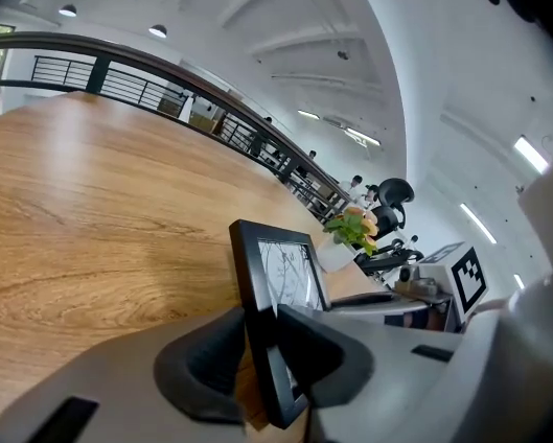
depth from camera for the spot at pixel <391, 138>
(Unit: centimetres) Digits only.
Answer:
367.8
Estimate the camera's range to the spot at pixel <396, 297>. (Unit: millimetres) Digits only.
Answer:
159
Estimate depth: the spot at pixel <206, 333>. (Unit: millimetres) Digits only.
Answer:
60
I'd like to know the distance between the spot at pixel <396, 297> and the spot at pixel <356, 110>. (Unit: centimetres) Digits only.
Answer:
534.7
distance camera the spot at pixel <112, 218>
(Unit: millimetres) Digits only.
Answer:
99
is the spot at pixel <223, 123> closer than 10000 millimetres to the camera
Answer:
Yes
